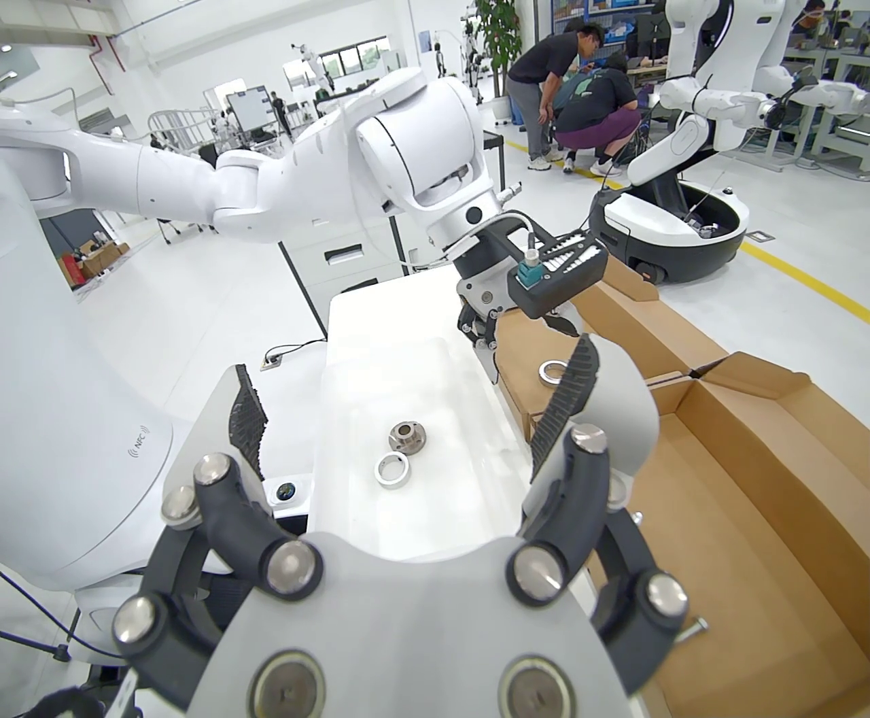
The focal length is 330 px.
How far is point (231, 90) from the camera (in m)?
5.17
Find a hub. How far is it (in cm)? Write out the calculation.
Location: (406, 434)
Edges: (391, 430), (424, 444)
Size in the image = √((424 - 391)² + (444 - 430)²) = 36 px
Real size ≈ 5.2 cm
Depth = focal length × real size / size in the image = 330 × 5.2 / 36 = 47.7 cm
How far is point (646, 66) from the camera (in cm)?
309.4
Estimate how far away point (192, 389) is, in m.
1.76
